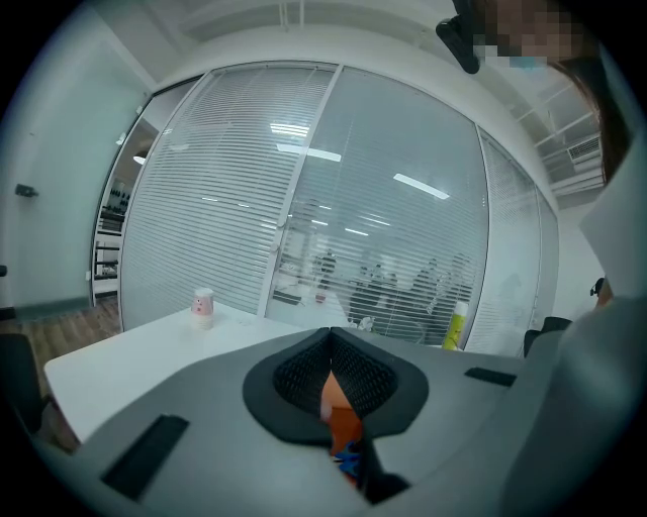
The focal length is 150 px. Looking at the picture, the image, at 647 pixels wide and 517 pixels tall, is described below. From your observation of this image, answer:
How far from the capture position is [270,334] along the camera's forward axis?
1.463 feet

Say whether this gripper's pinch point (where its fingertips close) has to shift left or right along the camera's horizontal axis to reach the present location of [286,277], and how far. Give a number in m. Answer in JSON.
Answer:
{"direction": "left", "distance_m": 0.162}

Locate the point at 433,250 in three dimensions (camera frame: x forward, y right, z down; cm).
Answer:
(61.6, 49.0, -2.6)

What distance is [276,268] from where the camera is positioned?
0.57 metres

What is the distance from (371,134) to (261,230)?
692 mm

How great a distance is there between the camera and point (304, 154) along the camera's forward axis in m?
0.58

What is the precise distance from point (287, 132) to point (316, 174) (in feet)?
0.92

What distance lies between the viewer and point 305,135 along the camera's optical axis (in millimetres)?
593

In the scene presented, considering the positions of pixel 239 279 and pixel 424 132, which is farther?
pixel 424 132

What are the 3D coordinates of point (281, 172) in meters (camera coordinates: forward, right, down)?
(0.588, -0.189, -0.361)

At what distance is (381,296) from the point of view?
0.60 metres

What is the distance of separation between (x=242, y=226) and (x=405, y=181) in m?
0.75

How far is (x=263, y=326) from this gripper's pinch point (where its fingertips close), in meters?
0.48

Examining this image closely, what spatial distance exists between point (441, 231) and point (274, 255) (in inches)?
29.68

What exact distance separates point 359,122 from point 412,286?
834mm

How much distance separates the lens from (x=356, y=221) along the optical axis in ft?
1.98

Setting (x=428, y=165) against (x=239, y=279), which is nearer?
(x=239, y=279)

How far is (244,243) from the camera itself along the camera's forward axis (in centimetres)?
57.3

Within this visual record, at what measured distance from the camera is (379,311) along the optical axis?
1.967ft

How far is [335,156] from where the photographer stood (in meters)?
0.60

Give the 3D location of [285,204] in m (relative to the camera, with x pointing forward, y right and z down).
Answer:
(0.570, -0.159, -0.205)

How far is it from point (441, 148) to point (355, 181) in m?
0.60

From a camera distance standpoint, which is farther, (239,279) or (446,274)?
(446,274)

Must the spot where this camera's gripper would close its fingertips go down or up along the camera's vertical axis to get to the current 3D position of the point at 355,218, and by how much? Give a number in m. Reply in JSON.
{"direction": "up", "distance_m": 0.208}

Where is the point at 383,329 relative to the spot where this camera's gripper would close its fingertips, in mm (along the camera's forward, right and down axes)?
(488, 240, 263)
